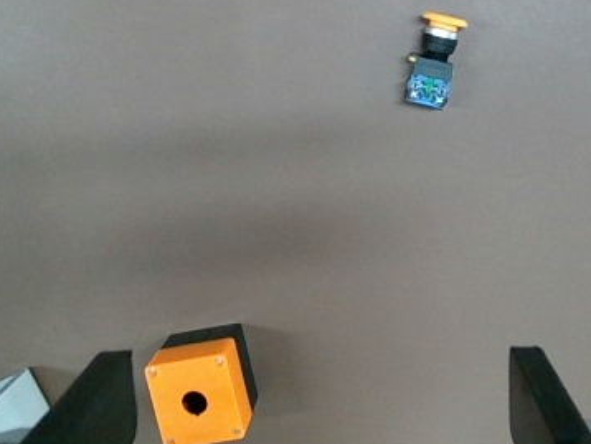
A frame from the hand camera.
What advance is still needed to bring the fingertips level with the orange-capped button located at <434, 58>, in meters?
Estimated 0.379 meters.
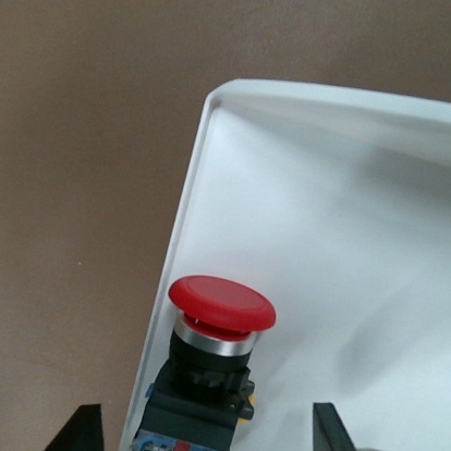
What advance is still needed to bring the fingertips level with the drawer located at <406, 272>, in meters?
Estimated 0.020 meters.
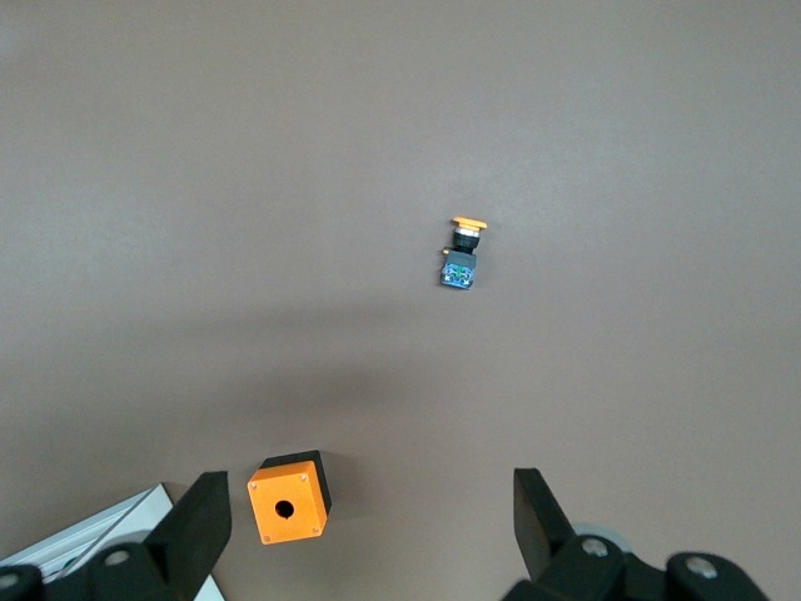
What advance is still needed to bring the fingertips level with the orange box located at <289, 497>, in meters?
Estimated 0.365 meters.
